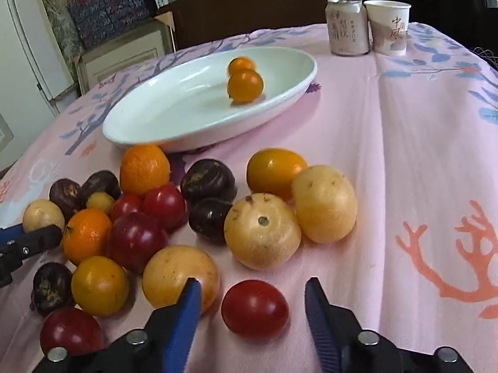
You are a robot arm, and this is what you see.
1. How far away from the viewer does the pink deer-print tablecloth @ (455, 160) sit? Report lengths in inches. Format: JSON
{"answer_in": 6.5}
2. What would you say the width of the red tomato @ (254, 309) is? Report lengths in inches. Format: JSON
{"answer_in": 1.2}
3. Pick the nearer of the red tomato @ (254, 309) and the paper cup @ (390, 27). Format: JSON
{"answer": "red tomato"}
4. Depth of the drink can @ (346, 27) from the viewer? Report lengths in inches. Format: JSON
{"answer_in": 12.6}
